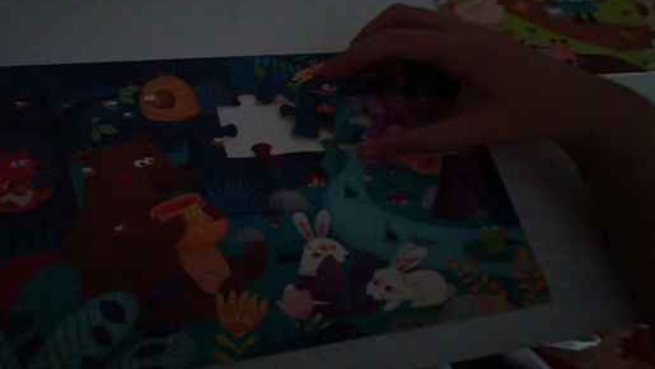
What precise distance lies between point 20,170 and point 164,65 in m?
0.118

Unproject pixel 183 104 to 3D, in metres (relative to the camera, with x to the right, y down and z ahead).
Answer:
(-0.088, -0.065, 0.225)

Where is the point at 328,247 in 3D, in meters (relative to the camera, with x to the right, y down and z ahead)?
(-0.001, 0.047, 0.237)

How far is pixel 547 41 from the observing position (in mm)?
329

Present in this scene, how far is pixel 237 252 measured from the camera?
21.9cm

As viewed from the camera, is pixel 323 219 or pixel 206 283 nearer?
pixel 206 283

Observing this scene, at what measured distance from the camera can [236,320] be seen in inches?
8.35

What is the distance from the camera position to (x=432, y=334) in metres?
0.248

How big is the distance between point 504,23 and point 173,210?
31.1 cm

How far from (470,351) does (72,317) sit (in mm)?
215

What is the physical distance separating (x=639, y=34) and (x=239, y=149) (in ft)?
1.173

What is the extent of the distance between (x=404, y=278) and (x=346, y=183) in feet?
0.257

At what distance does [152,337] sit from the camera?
19.6cm

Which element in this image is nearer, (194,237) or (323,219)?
(194,237)

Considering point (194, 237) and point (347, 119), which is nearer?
point (194, 237)

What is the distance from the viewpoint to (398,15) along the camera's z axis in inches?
9.02

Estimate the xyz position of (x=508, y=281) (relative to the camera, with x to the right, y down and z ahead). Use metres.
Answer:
(0.104, 0.075, 0.271)

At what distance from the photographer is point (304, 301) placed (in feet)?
0.740

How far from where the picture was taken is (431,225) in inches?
10.33

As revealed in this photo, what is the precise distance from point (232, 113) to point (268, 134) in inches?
1.11

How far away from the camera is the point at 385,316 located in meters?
0.240
